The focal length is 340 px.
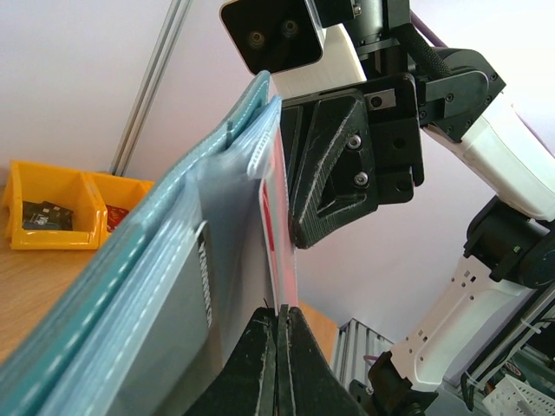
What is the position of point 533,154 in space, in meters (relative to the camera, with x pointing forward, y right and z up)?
(0.318, 0.245, 0.048)

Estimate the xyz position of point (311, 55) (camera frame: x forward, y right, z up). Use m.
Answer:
(0.173, 0.019, 0.077)

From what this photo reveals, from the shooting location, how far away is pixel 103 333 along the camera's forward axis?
56mm

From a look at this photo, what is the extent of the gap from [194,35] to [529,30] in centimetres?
67.5

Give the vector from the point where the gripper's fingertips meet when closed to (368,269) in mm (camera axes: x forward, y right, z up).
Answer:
(702, 221, -118)

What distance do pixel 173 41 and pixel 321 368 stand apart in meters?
0.88

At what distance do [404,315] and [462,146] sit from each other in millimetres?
616

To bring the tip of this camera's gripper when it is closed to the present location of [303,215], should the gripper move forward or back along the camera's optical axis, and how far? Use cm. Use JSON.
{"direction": "forward", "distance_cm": 3.7}

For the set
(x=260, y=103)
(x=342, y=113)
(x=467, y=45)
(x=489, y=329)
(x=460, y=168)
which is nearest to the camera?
(x=260, y=103)

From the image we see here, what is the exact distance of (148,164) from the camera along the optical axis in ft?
2.93

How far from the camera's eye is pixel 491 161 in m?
0.31

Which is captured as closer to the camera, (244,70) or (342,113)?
(342,113)

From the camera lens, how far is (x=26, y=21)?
516mm

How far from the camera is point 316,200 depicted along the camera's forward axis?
0.14 m

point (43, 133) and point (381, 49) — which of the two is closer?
point (381, 49)

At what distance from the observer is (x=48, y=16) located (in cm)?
54.0

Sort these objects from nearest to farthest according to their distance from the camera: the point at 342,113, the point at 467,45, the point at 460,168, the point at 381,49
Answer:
the point at 342,113 → the point at 381,49 → the point at 467,45 → the point at 460,168

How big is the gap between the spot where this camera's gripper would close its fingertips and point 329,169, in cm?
7.7

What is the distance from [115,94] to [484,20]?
76.7cm

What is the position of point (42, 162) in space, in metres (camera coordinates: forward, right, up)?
(0.687, -0.476, 0.088)

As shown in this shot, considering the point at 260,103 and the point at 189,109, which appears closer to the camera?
the point at 260,103

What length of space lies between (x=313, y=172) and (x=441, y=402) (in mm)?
788

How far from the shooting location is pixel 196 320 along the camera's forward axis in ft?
0.28

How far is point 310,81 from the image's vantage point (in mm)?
190

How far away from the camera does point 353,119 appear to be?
0.531ft

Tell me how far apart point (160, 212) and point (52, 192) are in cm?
68.8

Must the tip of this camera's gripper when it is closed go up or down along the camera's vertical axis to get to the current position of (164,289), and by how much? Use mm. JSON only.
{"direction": "up", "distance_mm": 17}
